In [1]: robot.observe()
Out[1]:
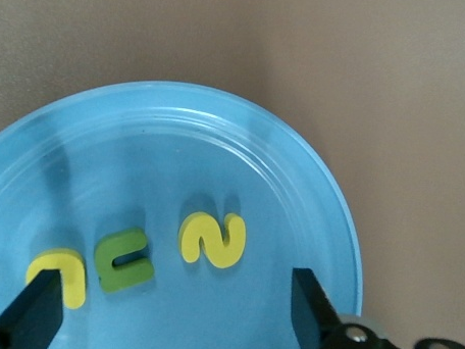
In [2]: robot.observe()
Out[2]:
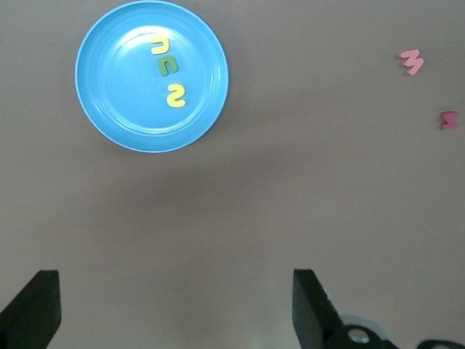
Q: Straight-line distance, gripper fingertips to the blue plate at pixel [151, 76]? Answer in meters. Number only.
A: 0.391
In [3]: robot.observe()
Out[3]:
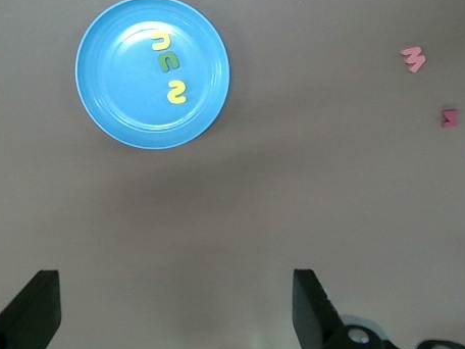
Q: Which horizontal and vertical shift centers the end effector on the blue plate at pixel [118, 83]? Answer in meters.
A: 0.102 left, 0.090 up
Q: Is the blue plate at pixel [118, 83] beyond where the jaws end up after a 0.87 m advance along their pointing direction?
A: no
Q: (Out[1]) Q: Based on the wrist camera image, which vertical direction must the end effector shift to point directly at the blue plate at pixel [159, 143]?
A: up
